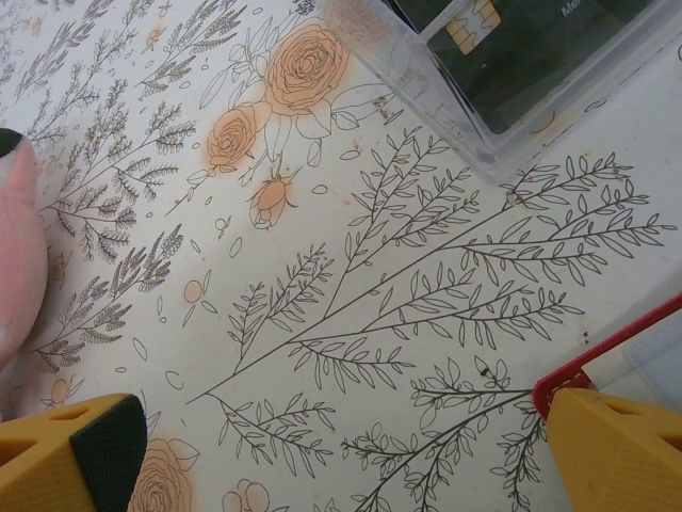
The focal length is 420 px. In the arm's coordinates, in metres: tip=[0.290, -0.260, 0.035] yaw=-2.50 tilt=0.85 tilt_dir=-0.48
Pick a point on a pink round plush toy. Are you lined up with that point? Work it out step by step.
Pink round plush toy: at (22, 240)
Where the gripper would land if lowered vertically: (391, 406)
Gap right in the picture ≈ -0.155 m
Gap up in the picture ≈ 0.070 m
Picture right, in the arm's axes = (cos(yaw), sin(yaw)) = (cos(-2.50), sin(-2.50)) = (-0.801, -0.598)
Picture up, in the arm's axes = (-sin(yaw), cos(yaw)) = (0.598, -0.801)
Move = gap right · picture right + gap up · picture up = -0.155 · (-0.801, -0.598) + 0.070 · (0.598, -0.801) = (0.166, 0.037) m
New position = tip + move = (0.290, -0.260) + (0.166, 0.037) = (0.456, -0.223) m
Distance to move = √(0.166² + 0.037²) = 0.170 m
Lined up (within 0.02 m)? 0.170 ≥ 0.02, so no
